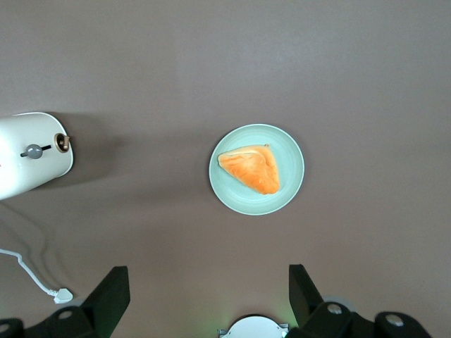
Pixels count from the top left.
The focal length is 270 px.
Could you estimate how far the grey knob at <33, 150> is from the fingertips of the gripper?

16.4 inches.

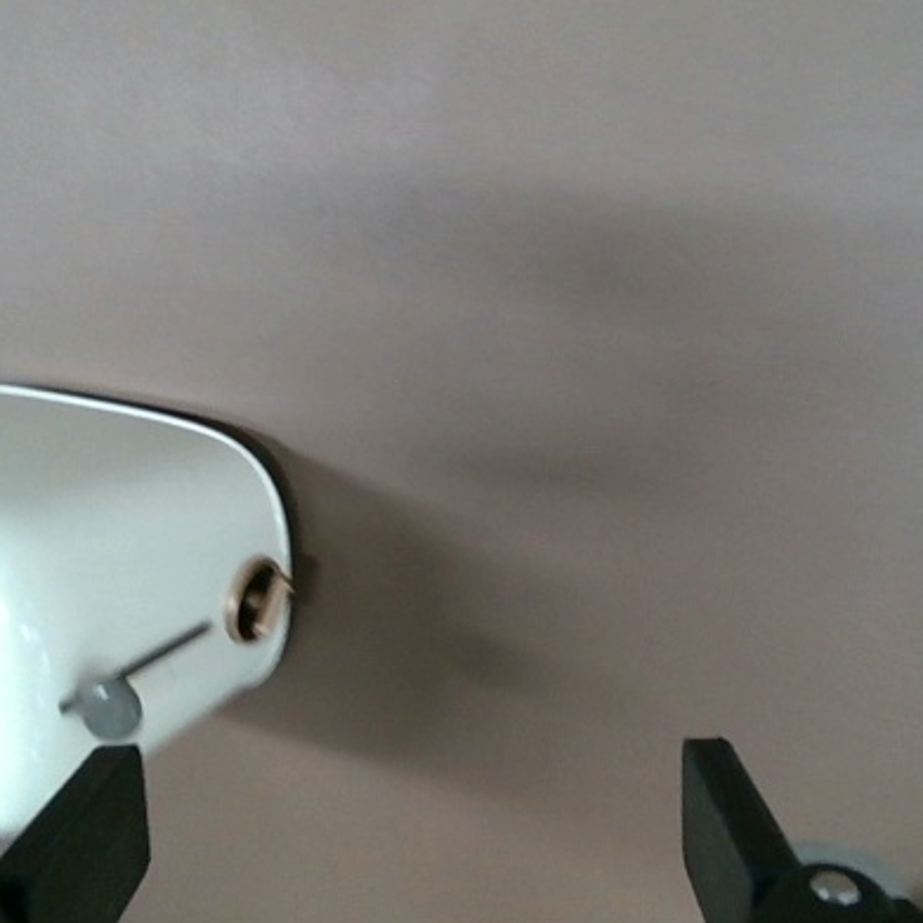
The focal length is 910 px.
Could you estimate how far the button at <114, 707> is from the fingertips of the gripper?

7.8 inches.

